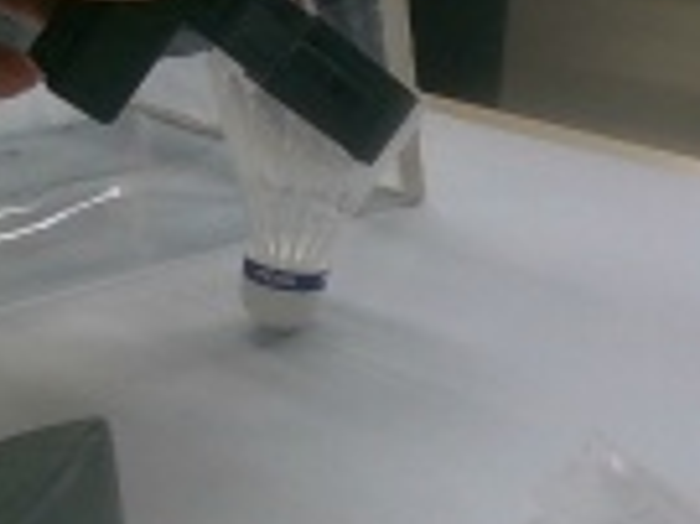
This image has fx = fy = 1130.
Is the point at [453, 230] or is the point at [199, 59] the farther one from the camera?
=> the point at [199, 59]
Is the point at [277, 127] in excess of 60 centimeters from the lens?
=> no
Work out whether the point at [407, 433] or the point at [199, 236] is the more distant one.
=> the point at [199, 236]
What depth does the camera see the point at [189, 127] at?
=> approx. 57.4 centimeters
